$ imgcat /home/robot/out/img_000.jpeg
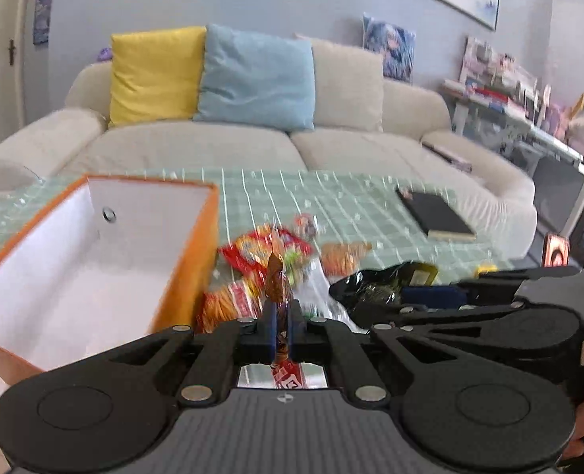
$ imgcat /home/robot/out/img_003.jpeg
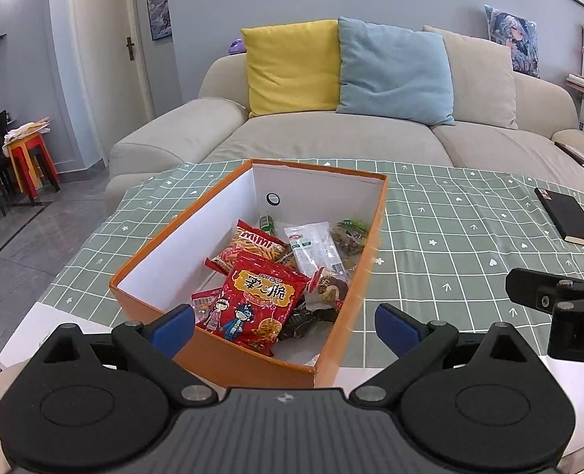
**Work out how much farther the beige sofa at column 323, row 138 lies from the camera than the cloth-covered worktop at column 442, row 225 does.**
342 mm

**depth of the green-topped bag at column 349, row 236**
397 mm

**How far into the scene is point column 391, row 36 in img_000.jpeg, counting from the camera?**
1204 mm

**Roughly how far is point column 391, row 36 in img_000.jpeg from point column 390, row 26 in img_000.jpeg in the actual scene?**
55 mm

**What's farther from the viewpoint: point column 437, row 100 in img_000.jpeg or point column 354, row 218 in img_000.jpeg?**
point column 437, row 100 in img_000.jpeg

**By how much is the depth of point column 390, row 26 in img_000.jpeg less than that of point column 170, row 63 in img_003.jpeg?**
1065 mm

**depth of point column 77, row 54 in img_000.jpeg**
973 mm

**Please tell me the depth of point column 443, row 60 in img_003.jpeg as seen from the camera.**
879 mm

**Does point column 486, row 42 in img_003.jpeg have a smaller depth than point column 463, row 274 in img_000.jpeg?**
no

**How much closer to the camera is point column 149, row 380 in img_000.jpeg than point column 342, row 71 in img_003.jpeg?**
928 mm

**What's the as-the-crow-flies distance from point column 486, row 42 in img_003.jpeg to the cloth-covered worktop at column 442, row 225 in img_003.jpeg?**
1080 mm

